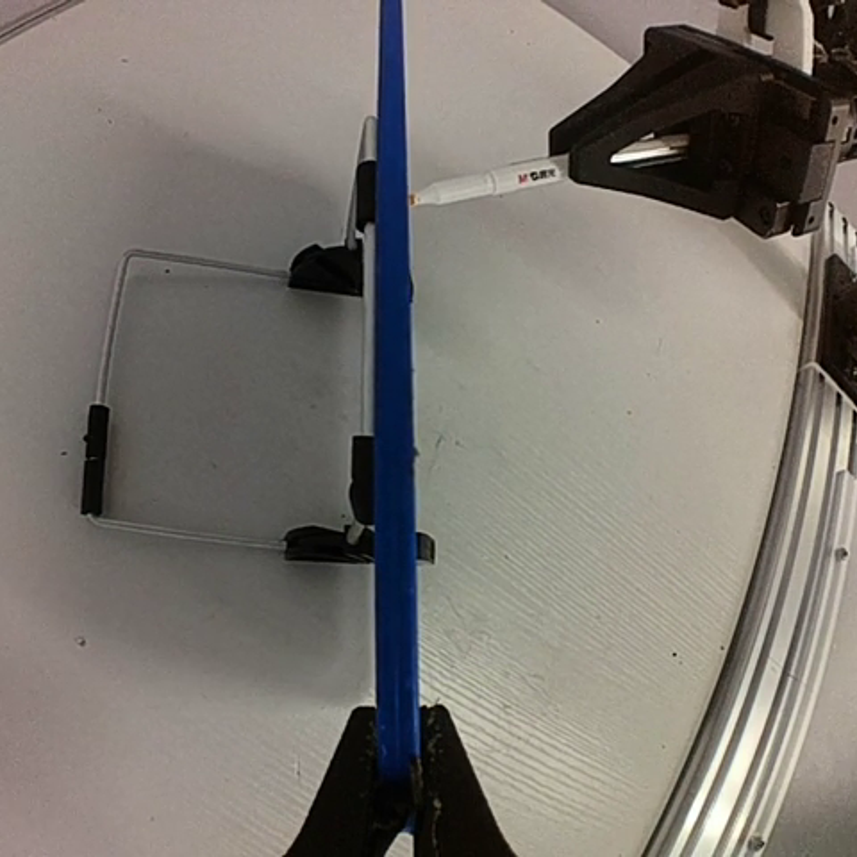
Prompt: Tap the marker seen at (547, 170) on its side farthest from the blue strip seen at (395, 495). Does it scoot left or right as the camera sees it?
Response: left

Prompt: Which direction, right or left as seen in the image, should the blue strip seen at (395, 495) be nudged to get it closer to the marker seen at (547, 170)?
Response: right

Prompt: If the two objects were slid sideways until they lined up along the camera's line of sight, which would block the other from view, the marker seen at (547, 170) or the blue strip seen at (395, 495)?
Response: the blue strip

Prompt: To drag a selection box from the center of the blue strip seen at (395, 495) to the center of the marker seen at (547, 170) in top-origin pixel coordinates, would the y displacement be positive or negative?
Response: negative

